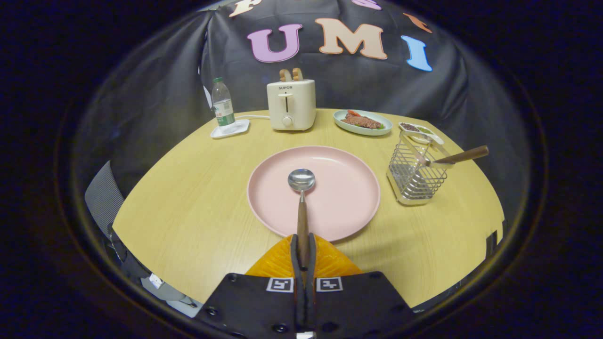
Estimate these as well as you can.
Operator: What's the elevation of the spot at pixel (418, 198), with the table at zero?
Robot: 21 mm.
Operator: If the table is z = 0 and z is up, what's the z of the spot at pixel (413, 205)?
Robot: 0 mm.
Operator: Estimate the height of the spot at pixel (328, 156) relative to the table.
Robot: 18 mm.
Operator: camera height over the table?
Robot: 205 mm.
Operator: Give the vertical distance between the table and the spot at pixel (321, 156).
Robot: 16 mm.
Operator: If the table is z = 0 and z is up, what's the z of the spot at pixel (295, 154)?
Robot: 22 mm.
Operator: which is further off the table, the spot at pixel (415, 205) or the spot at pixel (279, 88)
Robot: The spot at pixel (279, 88).
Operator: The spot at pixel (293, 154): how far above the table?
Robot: 23 mm.
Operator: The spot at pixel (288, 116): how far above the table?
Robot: 64 mm.
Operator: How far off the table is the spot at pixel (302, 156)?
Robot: 16 mm.
